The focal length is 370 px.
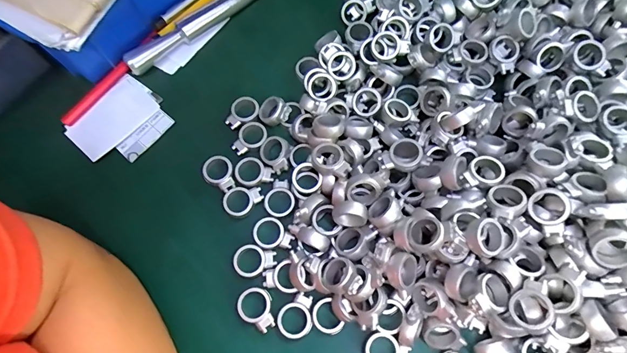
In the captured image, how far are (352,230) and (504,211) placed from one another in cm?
11.2

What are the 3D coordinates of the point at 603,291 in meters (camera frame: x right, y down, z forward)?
(0.191, 0.076, 0.242)

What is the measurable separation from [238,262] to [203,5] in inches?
11.05

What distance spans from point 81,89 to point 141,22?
8.9 cm

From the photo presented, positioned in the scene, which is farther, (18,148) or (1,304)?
(18,148)

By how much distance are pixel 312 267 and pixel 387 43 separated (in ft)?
0.702

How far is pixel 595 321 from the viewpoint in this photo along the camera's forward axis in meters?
0.236

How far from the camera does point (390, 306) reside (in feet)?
0.930

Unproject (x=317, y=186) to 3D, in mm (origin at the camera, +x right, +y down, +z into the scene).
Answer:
(3, 9, 309)

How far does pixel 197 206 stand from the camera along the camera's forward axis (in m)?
0.322

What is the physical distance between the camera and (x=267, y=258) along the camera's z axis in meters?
0.301

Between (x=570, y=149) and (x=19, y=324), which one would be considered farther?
(x=570, y=149)

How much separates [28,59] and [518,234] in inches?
17.99

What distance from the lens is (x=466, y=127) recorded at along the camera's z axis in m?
0.314

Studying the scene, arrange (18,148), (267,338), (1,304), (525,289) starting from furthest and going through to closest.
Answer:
(18,148)
(267,338)
(525,289)
(1,304)

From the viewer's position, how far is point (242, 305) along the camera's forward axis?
0.945ft

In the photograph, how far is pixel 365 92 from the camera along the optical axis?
0.337m

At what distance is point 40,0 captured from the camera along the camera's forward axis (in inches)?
13.32

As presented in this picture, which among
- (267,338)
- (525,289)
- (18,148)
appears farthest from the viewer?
(18,148)

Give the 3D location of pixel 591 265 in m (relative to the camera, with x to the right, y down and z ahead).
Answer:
(0.187, 0.060, 0.248)

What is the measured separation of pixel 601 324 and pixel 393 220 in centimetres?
14.4

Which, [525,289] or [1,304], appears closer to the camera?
[1,304]

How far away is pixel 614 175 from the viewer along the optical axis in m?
0.258
